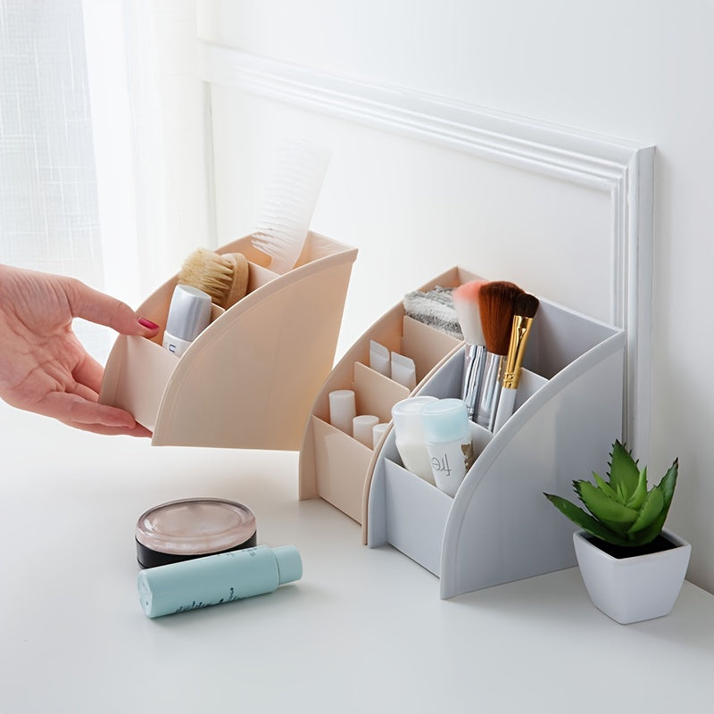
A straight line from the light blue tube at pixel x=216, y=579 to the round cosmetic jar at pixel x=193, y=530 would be 6.8 cm long.
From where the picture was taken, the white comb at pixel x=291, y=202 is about 114.3 cm away.
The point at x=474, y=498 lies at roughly 91.3 cm from the camera.
